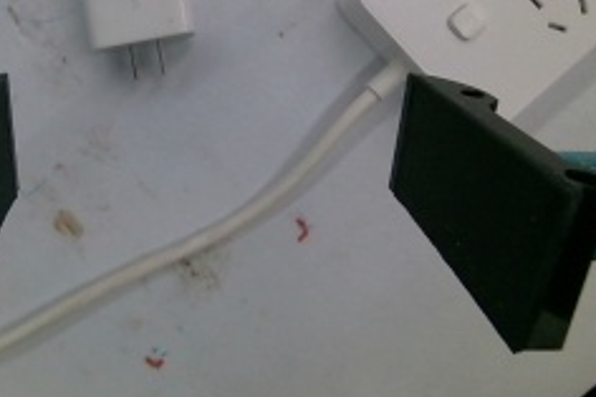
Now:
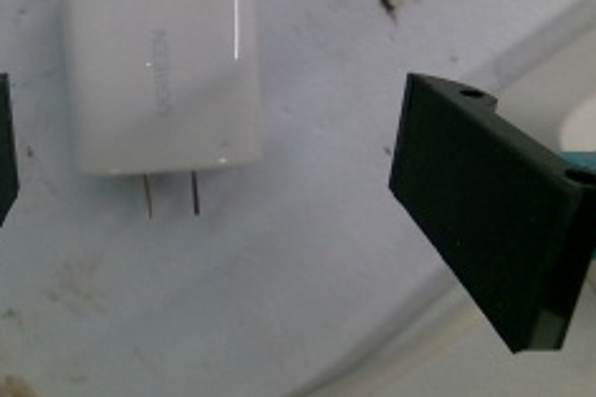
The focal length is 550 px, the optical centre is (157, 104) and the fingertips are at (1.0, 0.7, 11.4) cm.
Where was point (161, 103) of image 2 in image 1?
[134, 2]
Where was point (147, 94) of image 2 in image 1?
out of view
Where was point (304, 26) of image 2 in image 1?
out of view
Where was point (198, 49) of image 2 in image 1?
out of view
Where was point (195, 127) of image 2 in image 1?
[154, 13]
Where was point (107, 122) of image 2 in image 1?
[105, 16]
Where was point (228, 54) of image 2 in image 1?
out of view
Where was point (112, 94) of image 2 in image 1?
[106, 2]
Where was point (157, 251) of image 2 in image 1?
[146, 113]
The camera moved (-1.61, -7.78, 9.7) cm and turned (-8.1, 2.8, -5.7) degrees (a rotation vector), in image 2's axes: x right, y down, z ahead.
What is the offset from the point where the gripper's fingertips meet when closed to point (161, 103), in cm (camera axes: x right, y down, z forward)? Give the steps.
In image 1: (134, 2)
Lens distortion: small
Corrected for the turn = (134, 2) rotated by (8.1, -2.8, 5.7) degrees = (120, -85)
Shift in y = -85 − 103 = -188 px
Pixels from centre = -85 − 104 = -189 px
Depth = (focal length × move down − pixels from centre × move ahead) / shift = (550 × (-7.78) − (-189) × 9.7) / (-188) = (-4279 − (-1833.3)) / (-188) = -2445.7 / (-188) = 13.0 cm
Right of the camera = (x − centre x) × depth / focal length = (161 − 157) × 13.0 / 550 = 0.1 cm
Down from the camera = (y − centre y) × depth / focal length = (103 − 104) × 13.0 / 550 = 0.0 cm
Offset = (right, down, depth) − fingertips = (0.1, 0.0, 13.0) − (1.0, 0.7, 11.4) = (-0.9, -0.7, 1.6) cm
Between the fingers? no
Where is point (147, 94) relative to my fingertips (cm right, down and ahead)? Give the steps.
In image 1: out of view, so can't triangulate
Depth by eye ≈ 13.0 cm
Right of the camera = (x − centre x) × depth / focal length = (147 − 157) × 13.0 / 550 = -0.2 cm
Down from the camera = (y − centre y) × depth / focal length = (94 − 104) × 13.0 / 550 = -0.2 cm
Offset = (right, down, depth) − fingertips = (-0.2, -0.2, 13.0) − (1.0, 0.7, 11.4) = (-1.2, -0.9, 1.6) cm
Between the fingers? no
